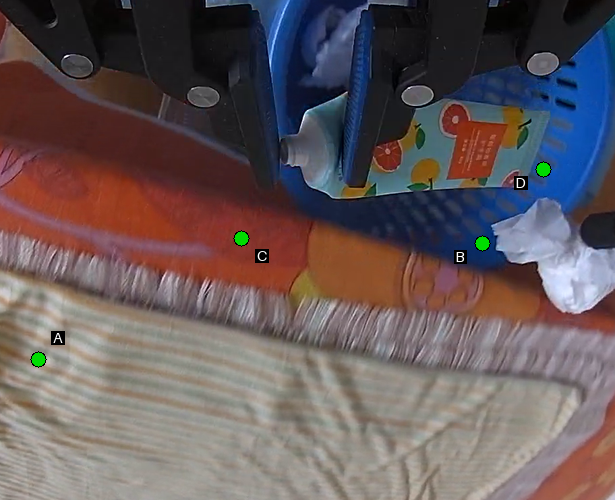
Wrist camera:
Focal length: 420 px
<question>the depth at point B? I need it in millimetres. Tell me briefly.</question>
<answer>295 mm, roughly.</answer>
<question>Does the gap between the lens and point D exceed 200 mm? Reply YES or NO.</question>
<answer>YES</answer>
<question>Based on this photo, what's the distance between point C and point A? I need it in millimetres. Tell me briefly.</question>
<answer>My estimate is 137 mm.</answer>
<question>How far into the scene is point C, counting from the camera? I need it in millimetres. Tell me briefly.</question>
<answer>It's 188 mm away.</answer>
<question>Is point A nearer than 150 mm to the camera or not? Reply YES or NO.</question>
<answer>NO</answer>
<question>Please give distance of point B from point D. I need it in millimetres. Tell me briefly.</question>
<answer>Around 87 mm, point to point.</answer>
